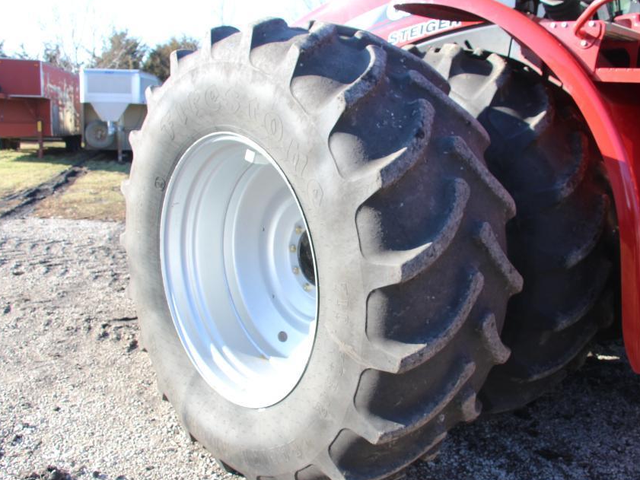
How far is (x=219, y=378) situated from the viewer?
2230mm

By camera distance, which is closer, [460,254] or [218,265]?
[460,254]

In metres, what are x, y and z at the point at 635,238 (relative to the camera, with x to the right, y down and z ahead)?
(0.83, 0.00, 1.75)

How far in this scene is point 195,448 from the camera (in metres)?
2.37

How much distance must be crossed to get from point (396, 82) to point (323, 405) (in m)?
0.84

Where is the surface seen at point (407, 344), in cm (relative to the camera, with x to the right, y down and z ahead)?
(20, 24, 155)

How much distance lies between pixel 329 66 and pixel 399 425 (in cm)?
91

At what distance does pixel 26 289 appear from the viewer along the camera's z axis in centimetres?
416

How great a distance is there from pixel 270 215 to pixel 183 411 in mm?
763

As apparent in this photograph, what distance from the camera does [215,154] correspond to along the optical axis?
2257 mm

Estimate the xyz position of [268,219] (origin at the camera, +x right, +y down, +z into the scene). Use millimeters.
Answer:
(-193, -77, 2523)

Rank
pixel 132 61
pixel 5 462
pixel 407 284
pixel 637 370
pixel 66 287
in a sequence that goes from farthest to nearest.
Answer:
pixel 132 61 > pixel 66 287 > pixel 5 462 > pixel 637 370 > pixel 407 284

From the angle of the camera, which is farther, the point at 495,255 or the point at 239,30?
the point at 239,30

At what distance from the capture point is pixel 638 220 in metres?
1.74

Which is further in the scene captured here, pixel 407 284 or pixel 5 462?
pixel 5 462

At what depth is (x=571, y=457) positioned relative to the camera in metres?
2.31

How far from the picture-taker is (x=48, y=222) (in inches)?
255

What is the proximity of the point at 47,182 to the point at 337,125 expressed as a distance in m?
9.09

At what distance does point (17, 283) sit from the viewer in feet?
14.1

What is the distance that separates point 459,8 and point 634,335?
111cm

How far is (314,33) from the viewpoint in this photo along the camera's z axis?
178cm

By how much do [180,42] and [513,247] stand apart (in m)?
31.8

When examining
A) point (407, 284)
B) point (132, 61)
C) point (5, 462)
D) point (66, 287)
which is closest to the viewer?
point (407, 284)
